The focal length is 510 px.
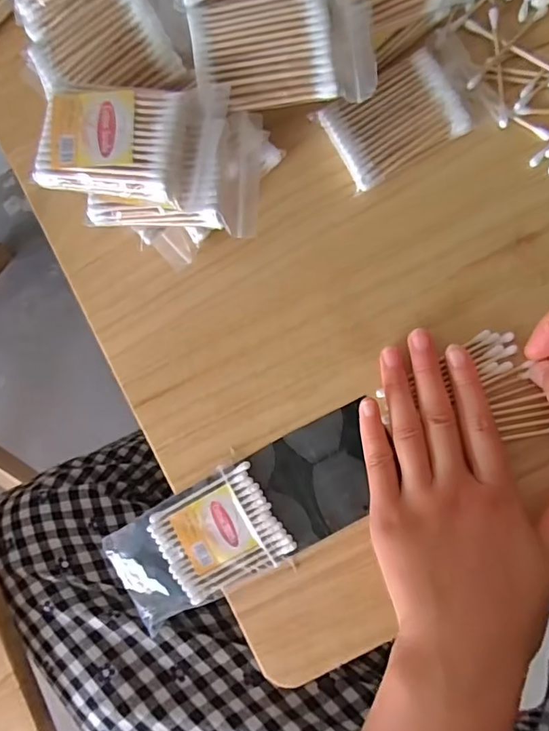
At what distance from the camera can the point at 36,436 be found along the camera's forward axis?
928 millimetres

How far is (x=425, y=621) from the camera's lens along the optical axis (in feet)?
0.757

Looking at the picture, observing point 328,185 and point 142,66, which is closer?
point 142,66

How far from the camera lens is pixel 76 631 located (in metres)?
0.325

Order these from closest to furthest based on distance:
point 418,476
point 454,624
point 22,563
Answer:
point 454,624, point 418,476, point 22,563

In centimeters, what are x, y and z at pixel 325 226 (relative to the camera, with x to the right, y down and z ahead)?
(3.1, -8.4, 30.7)

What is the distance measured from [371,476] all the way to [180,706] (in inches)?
7.11

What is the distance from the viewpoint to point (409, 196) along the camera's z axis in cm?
29.7

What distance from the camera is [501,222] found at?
0.293 metres

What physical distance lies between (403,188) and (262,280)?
98mm

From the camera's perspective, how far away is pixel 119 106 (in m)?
0.251

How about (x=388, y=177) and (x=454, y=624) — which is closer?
(x=454, y=624)

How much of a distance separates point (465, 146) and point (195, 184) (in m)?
0.160

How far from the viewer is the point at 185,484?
1.018 ft

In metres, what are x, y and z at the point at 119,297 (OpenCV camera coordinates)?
(-0.100, -0.044, 0.328)

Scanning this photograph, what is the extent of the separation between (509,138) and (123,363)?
0.267 metres

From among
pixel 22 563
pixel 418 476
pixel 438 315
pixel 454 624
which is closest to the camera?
pixel 454 624

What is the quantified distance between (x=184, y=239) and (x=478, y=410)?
0.197 m

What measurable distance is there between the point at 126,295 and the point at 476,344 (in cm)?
21.5

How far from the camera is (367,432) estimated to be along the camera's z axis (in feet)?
0.920

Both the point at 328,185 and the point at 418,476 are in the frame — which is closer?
the point at 418,476

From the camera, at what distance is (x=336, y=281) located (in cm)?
30.4

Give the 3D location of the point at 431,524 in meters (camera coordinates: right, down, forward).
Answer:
(0.078, 0.079, 0.255)
